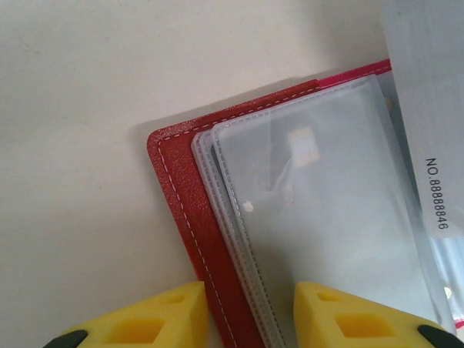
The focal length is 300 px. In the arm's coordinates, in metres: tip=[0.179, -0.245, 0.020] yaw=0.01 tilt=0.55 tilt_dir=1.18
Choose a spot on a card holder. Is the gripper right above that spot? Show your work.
Card holder: at (181, 192)
Going straight down, the gripper lands at: (248, 293)
Offset right in the picture: about -0.021 m
Offset up in the picture: about 0.032 m
Picture right, in the arm's axes = (cos(yaw), sin(yaw)) = (cos(0.01), sin(0.01)) = (1.000, 0.010)
Picture up, in the arm's axes = (-sin(yaw), cos(yaw)) = (-0.010, 1.000)
Move = offset right * picture right + offset up * picture up = -0.021 * (1.000, 0.010) + 0.032 * (-0.010, 1.000) = (-0.021, 0.032) m
New position = tip + move = (0.179, -0.245) + (-0.021, 0.032) = (0.158, -0.213) m
Distance to move = sqrt((-0.021)^2 + 0.032^2) = 0.038 m
Lined up (within 0.02 m)? 0.038 >= 0.02, so no
